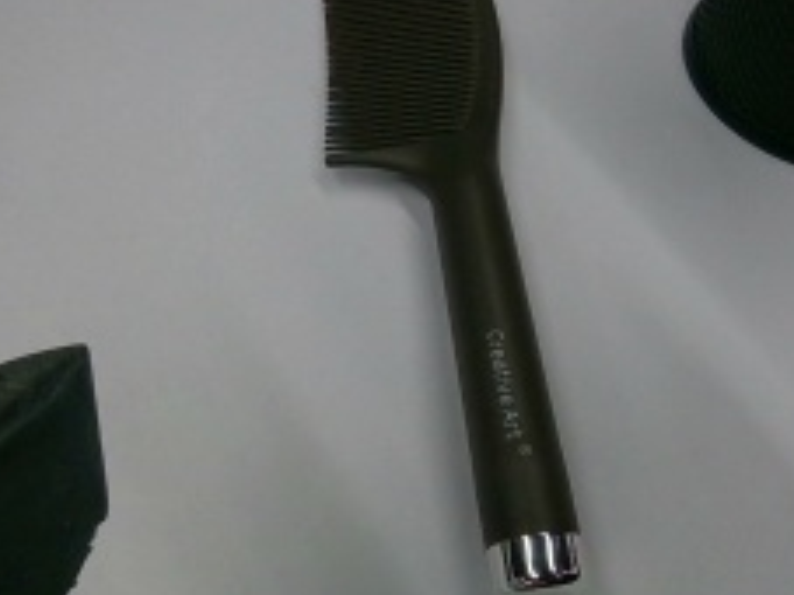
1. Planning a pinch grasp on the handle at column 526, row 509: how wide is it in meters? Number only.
0.017
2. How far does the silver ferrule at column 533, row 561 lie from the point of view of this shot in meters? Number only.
0.138
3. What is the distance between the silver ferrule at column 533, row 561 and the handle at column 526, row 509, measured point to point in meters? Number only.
0.010
